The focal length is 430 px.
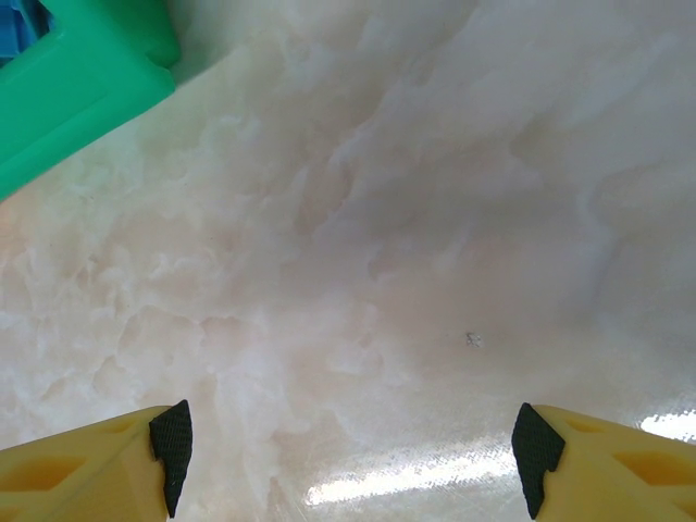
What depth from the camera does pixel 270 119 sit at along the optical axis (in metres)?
0.145

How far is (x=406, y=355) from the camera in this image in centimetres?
13.5

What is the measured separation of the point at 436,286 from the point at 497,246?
0.021 m

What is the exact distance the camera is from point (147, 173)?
6.58 inches

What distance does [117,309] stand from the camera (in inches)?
7.11

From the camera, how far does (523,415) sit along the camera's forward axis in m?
0.090

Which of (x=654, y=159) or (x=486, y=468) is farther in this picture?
(x=486, y=468)

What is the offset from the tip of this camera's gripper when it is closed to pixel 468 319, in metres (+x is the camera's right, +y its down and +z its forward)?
(0.035, -0.019, 0.033)

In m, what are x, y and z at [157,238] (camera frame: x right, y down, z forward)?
(-0.076, -0.011, 0.168)

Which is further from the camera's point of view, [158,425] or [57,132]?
[57,132]

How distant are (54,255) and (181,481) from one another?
15.0 centimetres

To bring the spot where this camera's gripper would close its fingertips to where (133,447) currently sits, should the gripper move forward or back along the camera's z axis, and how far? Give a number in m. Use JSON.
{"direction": "back", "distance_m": 0.021}

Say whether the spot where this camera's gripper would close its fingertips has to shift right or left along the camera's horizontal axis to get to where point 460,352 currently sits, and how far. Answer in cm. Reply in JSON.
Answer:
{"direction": "right", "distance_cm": 3.3}

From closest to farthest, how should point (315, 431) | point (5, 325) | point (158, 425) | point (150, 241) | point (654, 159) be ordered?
point (158, 425) < point (654, 159) < point (315, 431) < point (150, 241) < point (5, 325)

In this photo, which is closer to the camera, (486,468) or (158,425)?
(158,425)

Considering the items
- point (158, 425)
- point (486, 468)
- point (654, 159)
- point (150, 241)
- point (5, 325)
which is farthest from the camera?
point (5, 325)

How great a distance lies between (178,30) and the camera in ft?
0.509

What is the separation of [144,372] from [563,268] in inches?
6.43

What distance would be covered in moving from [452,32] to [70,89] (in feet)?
0.386

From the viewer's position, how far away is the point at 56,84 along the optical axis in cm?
13.1

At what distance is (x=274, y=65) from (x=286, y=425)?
0.125m

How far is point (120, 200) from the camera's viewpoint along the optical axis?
17.4cm

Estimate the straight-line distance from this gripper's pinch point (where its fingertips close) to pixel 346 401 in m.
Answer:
0.052

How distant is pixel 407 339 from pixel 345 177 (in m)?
0.055

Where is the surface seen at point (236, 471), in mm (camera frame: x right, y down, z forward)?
(-43, 80, 165)

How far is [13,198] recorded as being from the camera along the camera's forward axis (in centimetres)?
19.9

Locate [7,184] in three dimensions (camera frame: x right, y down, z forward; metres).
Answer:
(-0.133, -0.032, 0.165)
